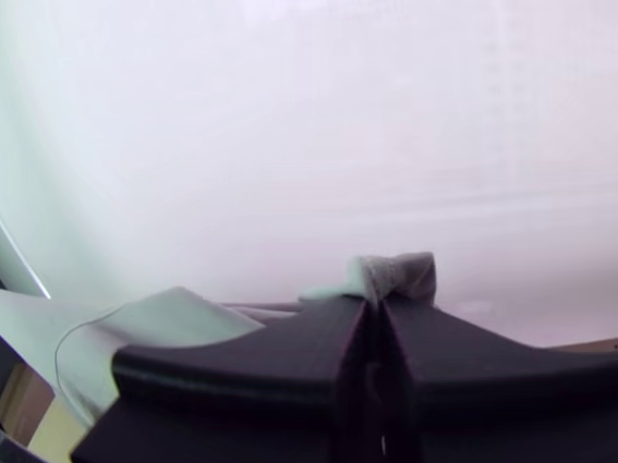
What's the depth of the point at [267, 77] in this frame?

Roughly 0.418 m.

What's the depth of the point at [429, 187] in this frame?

Roughly 0.445 m.

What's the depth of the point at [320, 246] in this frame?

Roughly 0.550 m.

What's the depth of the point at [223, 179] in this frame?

Roughly 0.527 m.

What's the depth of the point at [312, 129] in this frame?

Roughly 0.443 m.

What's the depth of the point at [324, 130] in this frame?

Roughly 0.439 m.

